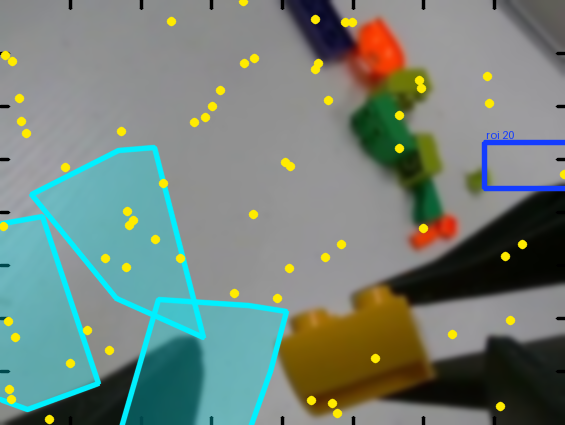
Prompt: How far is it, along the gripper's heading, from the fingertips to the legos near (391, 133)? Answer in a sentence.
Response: Counting only the direction the gripper points, the legos near (391, 133) is ahead of the jaw tips by 11.2 inches.

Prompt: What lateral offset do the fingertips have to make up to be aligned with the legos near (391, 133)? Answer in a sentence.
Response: Centering the tool tip on the legos near (391, 133) calls for a sideways translation of 1.1 inches right.

